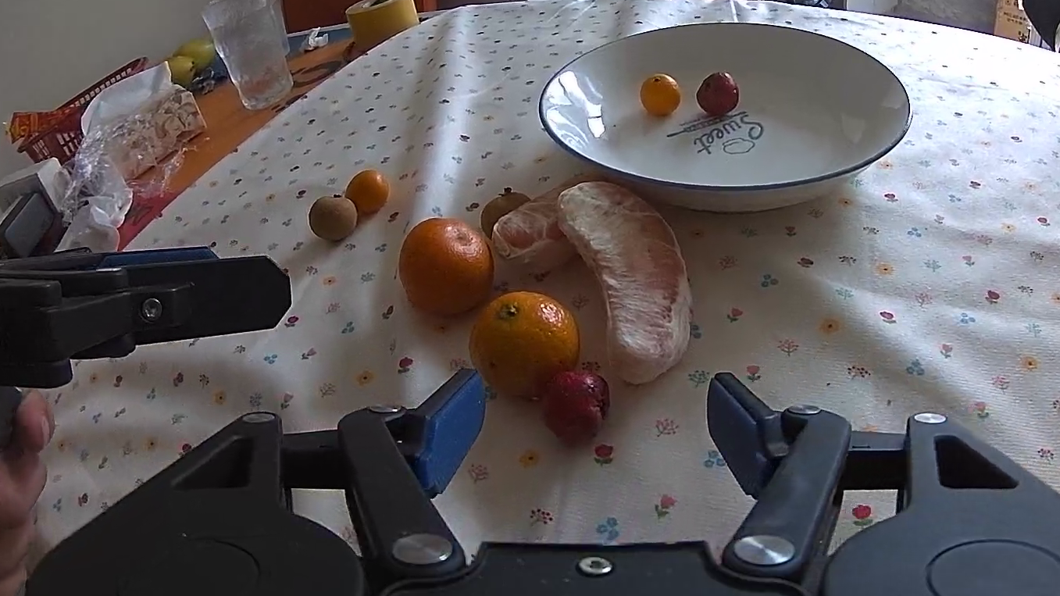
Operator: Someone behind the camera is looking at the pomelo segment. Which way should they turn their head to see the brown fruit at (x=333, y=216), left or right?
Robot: left
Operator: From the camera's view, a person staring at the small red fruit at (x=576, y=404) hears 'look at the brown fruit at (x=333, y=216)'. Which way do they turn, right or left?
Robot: left
